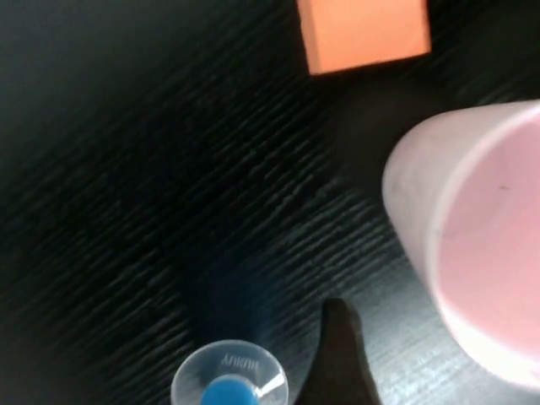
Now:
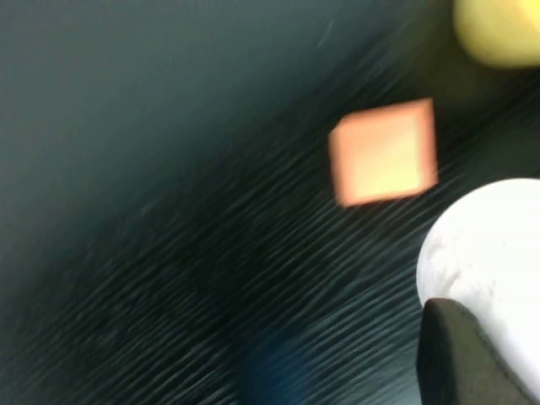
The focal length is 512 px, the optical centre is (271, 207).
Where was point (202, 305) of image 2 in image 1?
[133, 218]
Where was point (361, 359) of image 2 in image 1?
[337, 276]
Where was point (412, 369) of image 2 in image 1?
[399, 286]
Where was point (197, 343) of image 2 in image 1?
[131, 267]
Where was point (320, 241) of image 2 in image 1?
[284, 132]
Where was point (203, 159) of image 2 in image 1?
[119, 18]
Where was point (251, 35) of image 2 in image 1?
out of view
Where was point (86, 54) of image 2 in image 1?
out of view
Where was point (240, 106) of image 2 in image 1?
out of view
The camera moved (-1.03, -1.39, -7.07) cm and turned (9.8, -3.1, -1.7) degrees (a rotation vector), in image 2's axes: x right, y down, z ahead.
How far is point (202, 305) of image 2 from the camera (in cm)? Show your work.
Same point in image 1: (133, 218)
Lens distortion: small
Without the rotation = (133, 218) rotated by (-9.8, 3.1, 1.7) degrees = (159, 302)
Disparity in x = 159 - 202 = -43 px
Pixels from centre = 159 - 271 = -112 px
Depth = (focal length * move right - pixels from centre * move ahead) / disparity = (512 * (-1.03) - (-112) * (-7.07)) / (-43) = (-527.36 - 791.84) / (-43) = -1319.2 / (-43) = 30.7 cm
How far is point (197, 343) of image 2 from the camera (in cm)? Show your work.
Same point in image 1: (131, 267)
Lens distortion: small
Without the rotation = (131, 267) rotated by (-9.8, 3.1, 1.7) degrees = (153, 353)
Disparity in x = 153 - 197 = -44 px
Pixels from centre = 153 - 271 = -118 px
Depth = (focal length * move right - pixels from centre * move ahead) / disparity = (512 * (-1.03) - (-118) * (-7.07)) / (-44) = (-527.36 - 834.26) / (-44) = -1361.62 / (-44) = 30.9 cm
